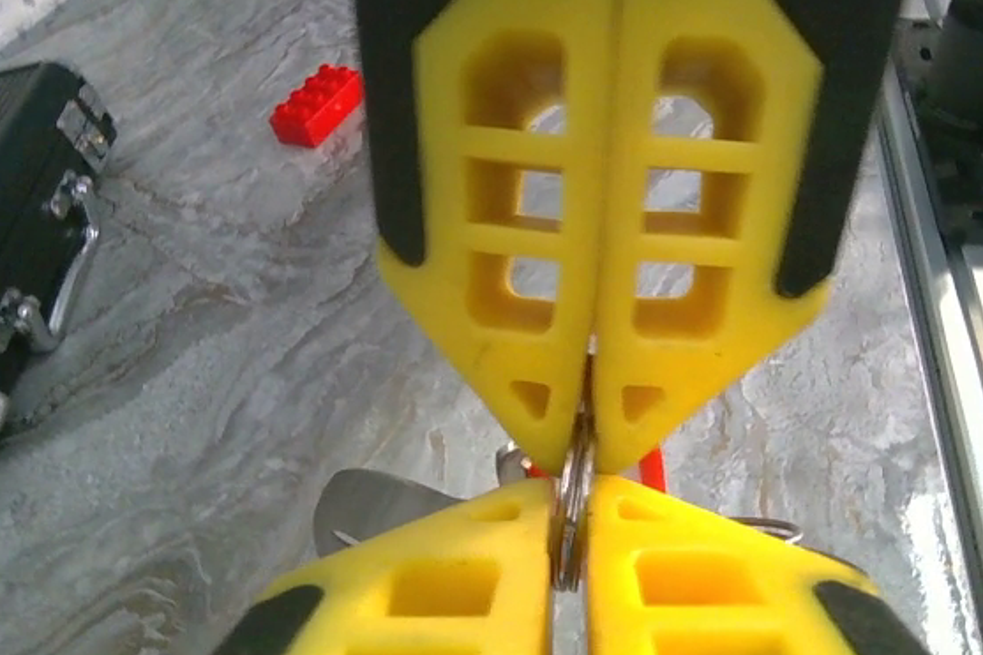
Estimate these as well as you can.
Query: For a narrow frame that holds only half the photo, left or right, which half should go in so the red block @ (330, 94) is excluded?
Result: right
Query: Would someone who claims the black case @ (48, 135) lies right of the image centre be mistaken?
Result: yes
